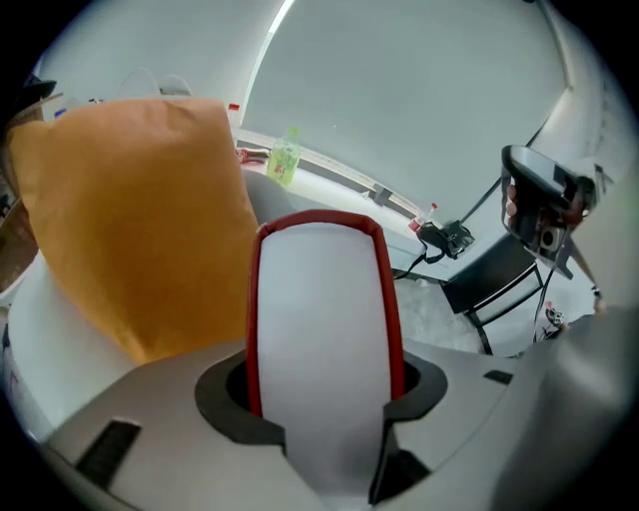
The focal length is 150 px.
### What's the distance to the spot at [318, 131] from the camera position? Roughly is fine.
about 53 cm

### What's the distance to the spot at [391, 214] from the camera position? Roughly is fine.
about 88 cm

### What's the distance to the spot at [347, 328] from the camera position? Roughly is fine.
about 6 cm

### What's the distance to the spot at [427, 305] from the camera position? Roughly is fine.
about 109 cm

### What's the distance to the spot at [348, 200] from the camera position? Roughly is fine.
about 69 cm

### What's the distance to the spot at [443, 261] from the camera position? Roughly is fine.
about 104 cm

